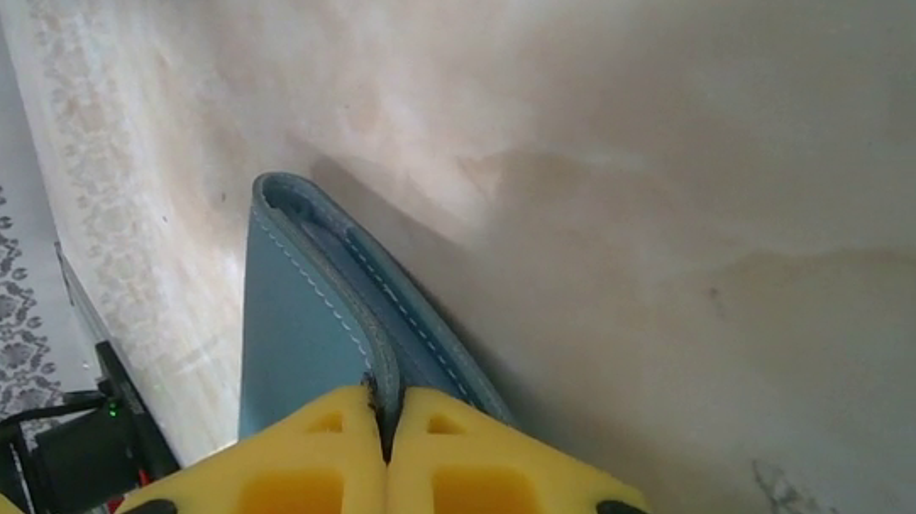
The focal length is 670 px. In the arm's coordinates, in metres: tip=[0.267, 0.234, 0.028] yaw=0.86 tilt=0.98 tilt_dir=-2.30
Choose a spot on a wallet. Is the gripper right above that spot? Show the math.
Wallet: at (336, 313)
Going straight down, the gripper lands at: (463, 390)
Error right in the image ~ -0.019 m
Error up in the image ~ 0.007 m
Image right, in the arm's axes = (cos(yaw), sin(yaw)) = (cos(0.86), sin(0.86)) = (0.652, 0.758)
Image up, in the arm's axes = (-sin(yaw), cos(yaw)) = (-0.758, 0.652)
Move = error right * image right + error up * image up = -0.019 * (0.652, 0.758) + 0.007 * (-0.758, 0.652) = (-0.018, -0.010) m
Goal = tip + move = (0.267, 0.234) + (-0.018, -0.010) = (0.249, 0.224) m
Distance to move = sqrt((-0.018)**2 + (-0.010)**2) = 0.021 m
Lined up (within 0.02 m)? 0.021 >= 0.02, so no
